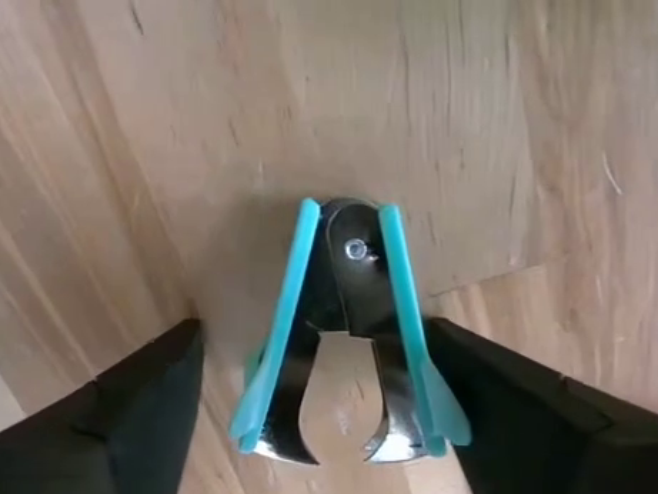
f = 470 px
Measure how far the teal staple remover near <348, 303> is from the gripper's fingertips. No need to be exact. The gap is 0.02 meters.
